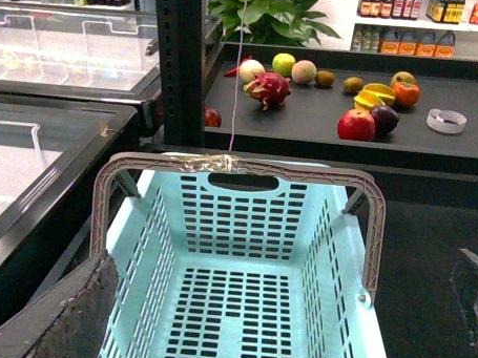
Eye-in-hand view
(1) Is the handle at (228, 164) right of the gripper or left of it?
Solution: left
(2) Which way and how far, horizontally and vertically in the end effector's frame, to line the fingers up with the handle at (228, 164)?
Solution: left 2 cm, down 12 cm
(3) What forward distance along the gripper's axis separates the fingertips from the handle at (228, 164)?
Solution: 28 cm
